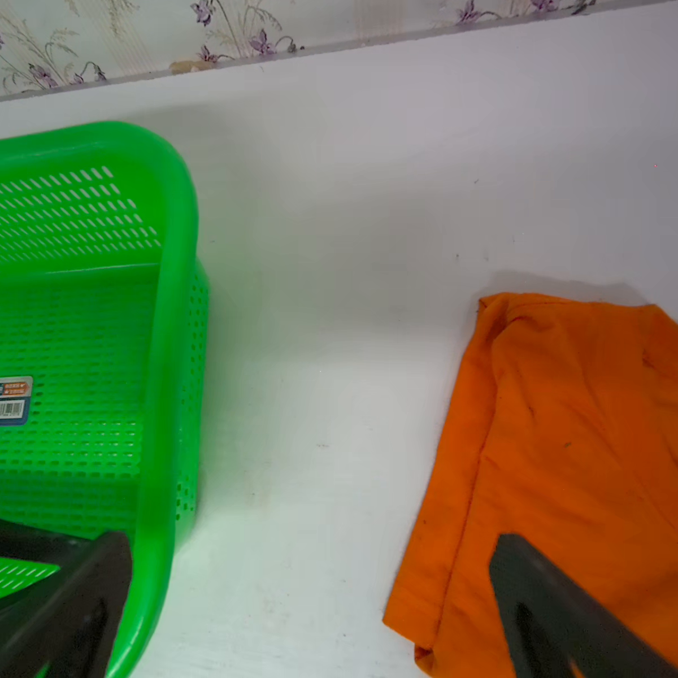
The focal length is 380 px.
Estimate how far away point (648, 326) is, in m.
0.203
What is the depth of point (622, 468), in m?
0.194
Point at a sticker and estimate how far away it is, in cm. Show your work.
Position in the image: (2, 396)
Endpoints: (1, 377), (1, 425)
Apparent size = 425 - 377 = 48 px
Actual size ≈ 3.4 cm
Distance = focal length * actual size / apparent size = 380 * 3.4 / 48 = 26.9 cm
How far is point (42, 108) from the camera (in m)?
0.371
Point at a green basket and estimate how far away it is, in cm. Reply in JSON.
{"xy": [25, 246], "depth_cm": 28.0}
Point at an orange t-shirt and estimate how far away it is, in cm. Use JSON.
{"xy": [605, 453], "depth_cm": 19.7}
